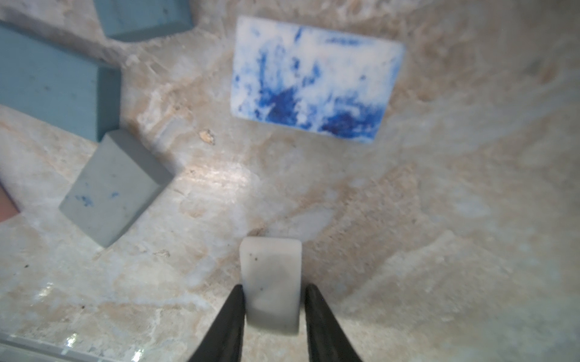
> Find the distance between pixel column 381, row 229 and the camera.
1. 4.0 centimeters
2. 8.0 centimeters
2
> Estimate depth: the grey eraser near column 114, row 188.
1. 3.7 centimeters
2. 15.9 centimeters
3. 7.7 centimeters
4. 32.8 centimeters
3
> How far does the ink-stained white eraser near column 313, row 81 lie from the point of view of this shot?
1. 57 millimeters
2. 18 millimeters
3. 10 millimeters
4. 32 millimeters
1
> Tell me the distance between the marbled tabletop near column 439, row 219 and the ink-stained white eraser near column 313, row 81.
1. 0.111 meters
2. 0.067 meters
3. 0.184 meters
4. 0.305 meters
2
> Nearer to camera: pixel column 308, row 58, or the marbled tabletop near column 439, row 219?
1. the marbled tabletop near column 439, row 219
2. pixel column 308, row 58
2
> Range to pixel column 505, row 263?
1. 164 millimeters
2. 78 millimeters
2
